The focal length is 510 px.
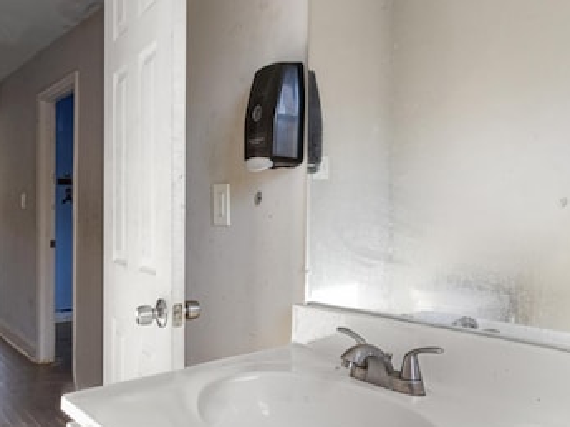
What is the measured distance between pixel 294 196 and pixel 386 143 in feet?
0.95

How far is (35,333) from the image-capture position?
3.66 m

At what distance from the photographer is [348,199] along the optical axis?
1222 mm

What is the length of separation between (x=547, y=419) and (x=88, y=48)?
2972 millimetres

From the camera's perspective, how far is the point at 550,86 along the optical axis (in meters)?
0.89

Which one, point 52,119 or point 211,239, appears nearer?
point 211,239

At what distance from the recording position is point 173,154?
1.25m

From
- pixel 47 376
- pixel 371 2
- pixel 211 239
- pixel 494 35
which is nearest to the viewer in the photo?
pixel 494 35

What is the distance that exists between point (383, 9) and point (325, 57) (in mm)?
175

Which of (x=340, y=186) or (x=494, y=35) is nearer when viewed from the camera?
(x=494, y=35)

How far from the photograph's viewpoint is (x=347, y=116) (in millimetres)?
1215

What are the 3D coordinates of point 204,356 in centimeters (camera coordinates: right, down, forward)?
(-26, 46, 165)

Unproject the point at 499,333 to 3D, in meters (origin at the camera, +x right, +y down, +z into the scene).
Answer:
(0.38, 0.21, 0.94)

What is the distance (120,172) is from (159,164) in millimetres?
372

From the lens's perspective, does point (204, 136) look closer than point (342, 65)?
No

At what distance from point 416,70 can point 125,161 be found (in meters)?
0.92

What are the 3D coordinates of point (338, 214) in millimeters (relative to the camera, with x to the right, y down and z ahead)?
(129, 1, 1236)

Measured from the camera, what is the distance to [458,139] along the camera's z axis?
1.02m

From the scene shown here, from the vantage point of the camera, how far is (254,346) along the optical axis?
1.45 m

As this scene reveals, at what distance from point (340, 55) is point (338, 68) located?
0.10 ft

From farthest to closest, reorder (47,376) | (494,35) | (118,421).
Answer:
(47,376), (494,35), (118,421)

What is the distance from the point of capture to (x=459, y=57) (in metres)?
1.02

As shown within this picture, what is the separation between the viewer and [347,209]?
1224 millimetres
